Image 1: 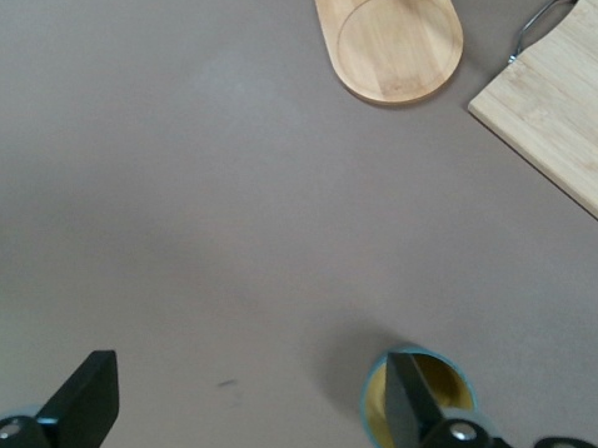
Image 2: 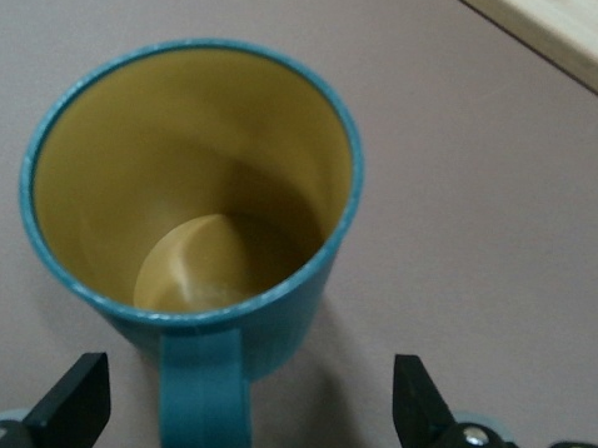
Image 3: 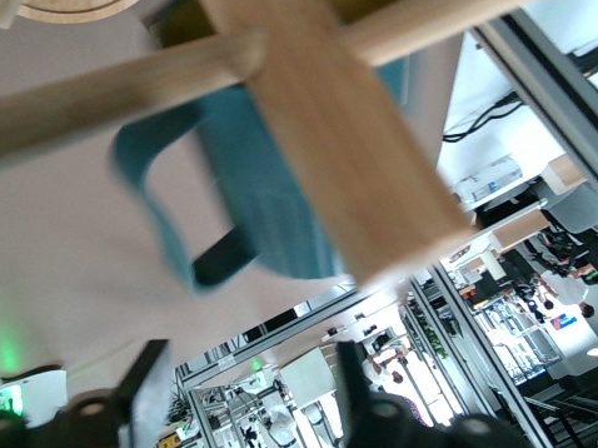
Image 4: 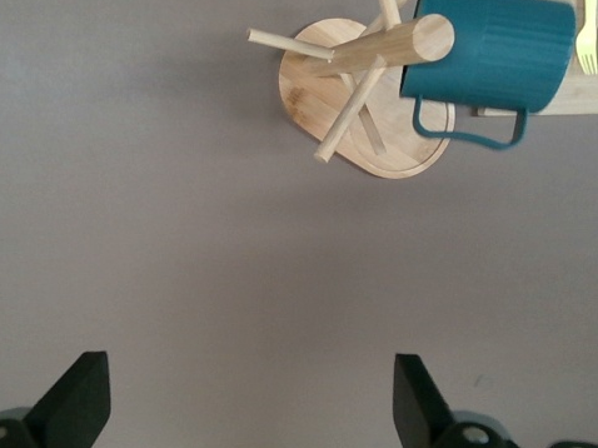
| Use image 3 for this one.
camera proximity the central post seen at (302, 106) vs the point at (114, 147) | the central post seen at (302, 106) |
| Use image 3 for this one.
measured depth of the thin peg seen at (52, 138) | 69 mm |
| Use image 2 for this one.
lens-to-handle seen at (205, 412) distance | 105 mm |
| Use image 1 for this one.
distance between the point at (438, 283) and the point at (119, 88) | 415 mm |
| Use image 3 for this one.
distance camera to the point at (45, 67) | 361 mm |
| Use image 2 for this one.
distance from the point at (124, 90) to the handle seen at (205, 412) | 92 mm |
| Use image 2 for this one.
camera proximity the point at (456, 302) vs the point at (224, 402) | the point at (224, 402) |
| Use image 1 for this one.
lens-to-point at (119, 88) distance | 555 mm |
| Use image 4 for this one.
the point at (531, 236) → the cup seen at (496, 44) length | 418 mm |
